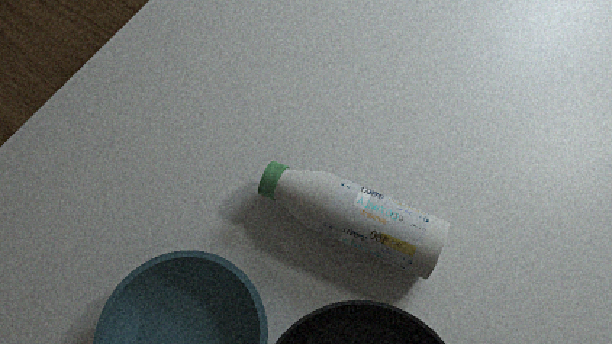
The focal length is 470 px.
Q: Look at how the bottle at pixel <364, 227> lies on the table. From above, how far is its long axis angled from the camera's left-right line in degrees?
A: 25 deg.
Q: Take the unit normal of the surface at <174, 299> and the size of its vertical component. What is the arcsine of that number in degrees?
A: 90 deg.
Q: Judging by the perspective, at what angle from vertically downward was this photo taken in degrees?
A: 19 deg.
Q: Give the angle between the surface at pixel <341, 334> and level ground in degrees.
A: 0 deg.
